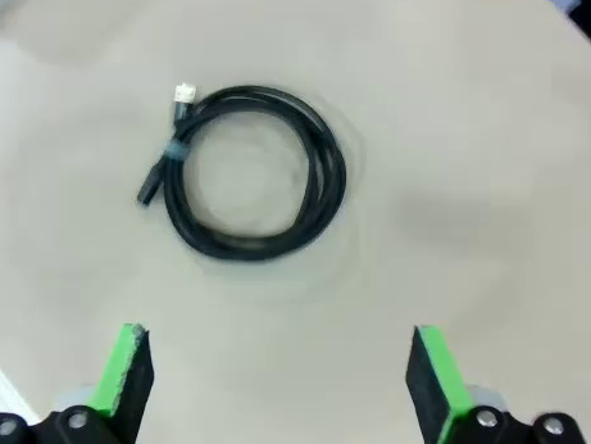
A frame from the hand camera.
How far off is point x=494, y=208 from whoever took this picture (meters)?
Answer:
0.319
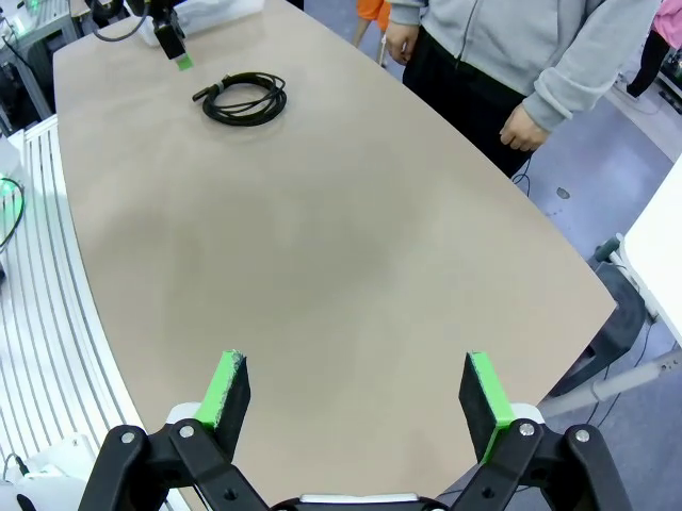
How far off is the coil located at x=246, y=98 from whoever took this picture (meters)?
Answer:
0.598
